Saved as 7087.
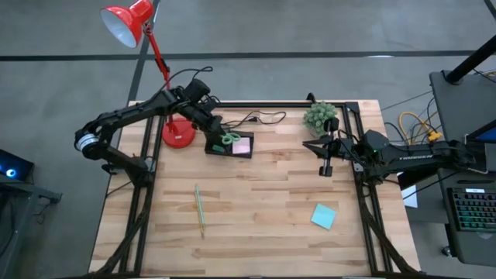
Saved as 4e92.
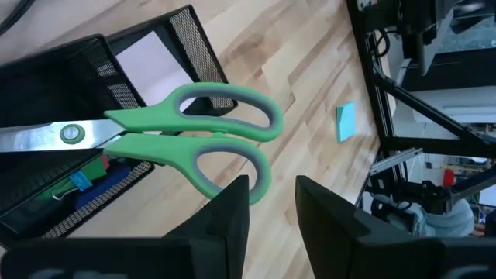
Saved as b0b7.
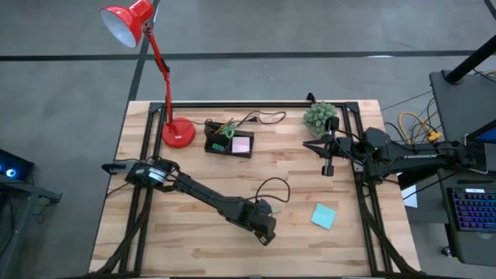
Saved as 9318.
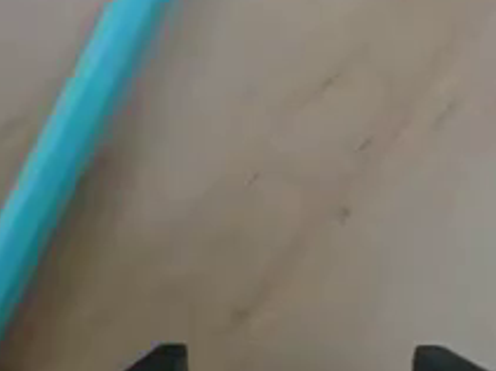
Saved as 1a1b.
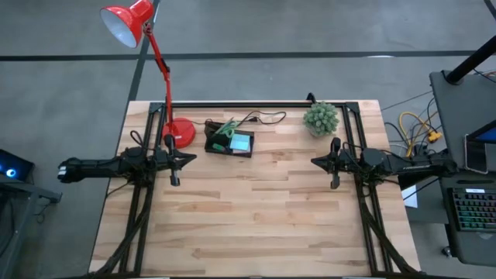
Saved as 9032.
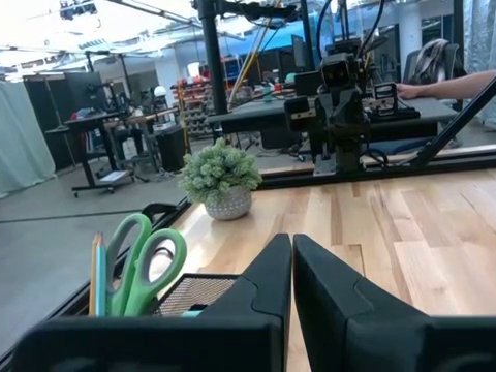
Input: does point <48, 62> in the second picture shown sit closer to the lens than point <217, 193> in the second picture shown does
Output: no
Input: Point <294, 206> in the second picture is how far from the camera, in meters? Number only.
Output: 0.442
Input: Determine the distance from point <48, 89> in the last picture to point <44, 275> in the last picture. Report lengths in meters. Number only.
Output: 3.195
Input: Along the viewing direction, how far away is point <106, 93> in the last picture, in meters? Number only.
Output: 4.225
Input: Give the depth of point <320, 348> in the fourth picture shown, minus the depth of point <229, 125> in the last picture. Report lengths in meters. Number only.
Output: -1.038
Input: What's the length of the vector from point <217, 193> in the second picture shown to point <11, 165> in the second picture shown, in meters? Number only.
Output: 0.150
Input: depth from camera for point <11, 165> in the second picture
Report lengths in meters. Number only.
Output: 0.166
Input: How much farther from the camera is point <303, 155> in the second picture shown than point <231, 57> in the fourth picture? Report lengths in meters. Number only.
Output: 0.335
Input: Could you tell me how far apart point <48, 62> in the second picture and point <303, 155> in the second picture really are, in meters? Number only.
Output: 0.371
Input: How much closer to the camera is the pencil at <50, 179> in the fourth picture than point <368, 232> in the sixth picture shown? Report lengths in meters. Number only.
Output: 0.294
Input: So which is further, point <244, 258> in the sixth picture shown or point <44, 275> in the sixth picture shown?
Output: point <44, 275> in the sixth picture shown
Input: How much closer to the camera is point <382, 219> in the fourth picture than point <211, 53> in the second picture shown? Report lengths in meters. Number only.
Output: 0.114
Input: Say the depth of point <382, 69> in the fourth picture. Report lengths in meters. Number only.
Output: 0.122
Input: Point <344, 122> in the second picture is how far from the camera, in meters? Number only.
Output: 0.549
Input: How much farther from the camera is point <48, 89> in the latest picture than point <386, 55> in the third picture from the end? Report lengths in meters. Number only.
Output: 4.265
